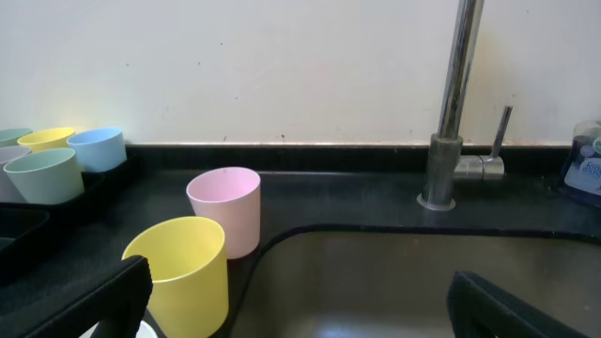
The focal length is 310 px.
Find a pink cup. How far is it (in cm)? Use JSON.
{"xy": [223, 191], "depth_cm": 34.8}
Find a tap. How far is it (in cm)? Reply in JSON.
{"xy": [449, 167], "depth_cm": 38.0}
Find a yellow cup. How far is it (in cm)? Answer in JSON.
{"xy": [49, 139], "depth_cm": 49.3}
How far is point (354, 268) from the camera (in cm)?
40.1
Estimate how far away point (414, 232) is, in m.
0.373
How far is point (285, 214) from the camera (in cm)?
40.5
